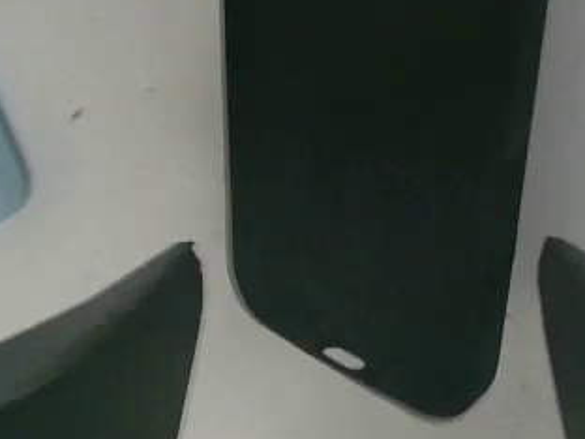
Tell me the distance from the camera to the spot at (173,194). I need it in centimeters. Round it.
20 cm
Is the spot at (132,436) nearer to the camera than the spot at (458,12), or the other way round?
The spot at (132,436)
From where the camera stands, is the spot at (574,282) or the spot at (295,295) closer?
The spot at (574,282)
Which one is closer up, the spot at (278,426) or the spot at (220,136)?
The spot at (220,136)
